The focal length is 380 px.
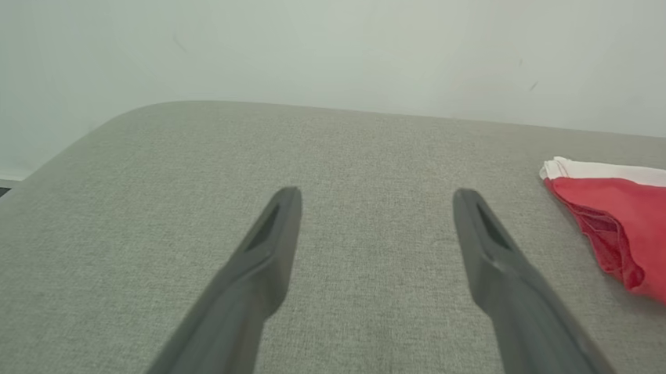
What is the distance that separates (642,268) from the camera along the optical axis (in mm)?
212

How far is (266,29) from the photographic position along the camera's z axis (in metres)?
0.60

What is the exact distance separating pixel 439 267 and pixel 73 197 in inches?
11.54

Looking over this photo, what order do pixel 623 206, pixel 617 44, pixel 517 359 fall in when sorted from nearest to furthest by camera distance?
pixel 517 359 < pixel 623 206 < pixel 617 44

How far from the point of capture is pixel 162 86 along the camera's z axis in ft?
2.20

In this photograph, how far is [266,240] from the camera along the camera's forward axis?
0.09m

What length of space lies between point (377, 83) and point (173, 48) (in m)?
0.34

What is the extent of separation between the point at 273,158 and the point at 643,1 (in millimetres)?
604

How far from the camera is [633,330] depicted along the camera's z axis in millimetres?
203

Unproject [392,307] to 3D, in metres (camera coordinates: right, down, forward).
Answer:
(0.035, 0.071, 0.220)

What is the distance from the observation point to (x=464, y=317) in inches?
8.38

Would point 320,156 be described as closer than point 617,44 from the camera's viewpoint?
Yes

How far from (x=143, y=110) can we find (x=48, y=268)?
292mm

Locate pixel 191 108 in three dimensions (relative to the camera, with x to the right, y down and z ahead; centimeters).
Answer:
(-17.4, -9.8, 47.7)

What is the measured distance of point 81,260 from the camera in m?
0.26

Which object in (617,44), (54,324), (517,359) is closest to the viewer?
(517,359)

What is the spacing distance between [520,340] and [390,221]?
8.24 inches

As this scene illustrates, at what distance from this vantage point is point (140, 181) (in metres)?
0.33

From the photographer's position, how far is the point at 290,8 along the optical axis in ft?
1.91

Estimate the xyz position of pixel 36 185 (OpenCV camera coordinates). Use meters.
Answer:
(-0.260, -0.001, 0.342)

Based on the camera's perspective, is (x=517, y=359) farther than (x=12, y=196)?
No

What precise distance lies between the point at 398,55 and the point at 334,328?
0.50m

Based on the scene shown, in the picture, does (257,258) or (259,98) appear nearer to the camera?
(257,258)
